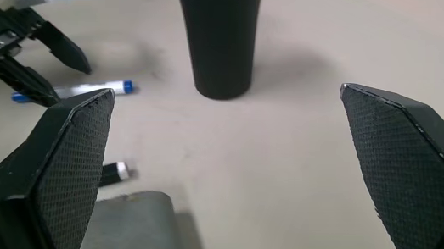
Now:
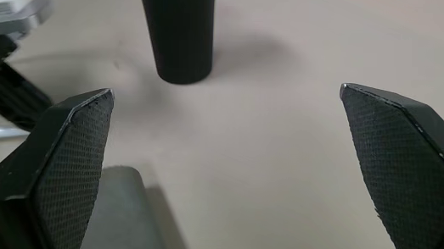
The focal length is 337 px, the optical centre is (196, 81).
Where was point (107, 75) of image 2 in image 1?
[145, 85]
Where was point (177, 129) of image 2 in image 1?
[211, 149]
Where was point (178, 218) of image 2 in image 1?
[207, 248]
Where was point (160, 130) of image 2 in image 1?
[194, 148]
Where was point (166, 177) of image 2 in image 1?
[198, 201]
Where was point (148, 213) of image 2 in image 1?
[177, 242]
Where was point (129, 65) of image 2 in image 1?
[167, 76]
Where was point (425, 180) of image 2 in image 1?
on the gripper
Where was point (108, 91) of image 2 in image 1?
on the gripper
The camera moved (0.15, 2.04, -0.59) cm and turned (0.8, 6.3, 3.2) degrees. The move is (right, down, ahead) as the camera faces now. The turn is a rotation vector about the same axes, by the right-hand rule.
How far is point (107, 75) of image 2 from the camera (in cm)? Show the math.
Same point in image 1: (145, 85)
Lens distortion: small
Without the rotation = (145, 85) rotated by (-0.8, -6.3, -3.2) degrees = (107, 94)
Disparity in y = 94 − 75 = 19 px
Pixels from centre = 94 − 81 = 13 px
Depth = (focal length × move down − pixels from centre × move ahead) ÷ disparity = (337 × 2.04 − 13 × (-0.59)) ÷ 19 = (687.48 − (-7.67)) ÷ 19 = 695.15 ÷ 19 = 36.6 cm
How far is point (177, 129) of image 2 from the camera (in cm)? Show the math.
Same point in image 1: (211, 149)
Lens distortion: small
Without the rotation = (211, 149) rotated by (-0.8, -6.3, -3.2) degrees = (178, 154)
Disparity in y = 154 − 129 = 25 px
Pixels from centre = 154 − 81 = 73 px
Depth = (focal length × move down − pixels from centre × move ahead) ÷ disparity = (337 × 2.04 − 73 × (-0.59)) ÷ 25 = (687.48 − (-43.07)) ÷ 25 = 730.55 ÷ 25 = 29.2 cm
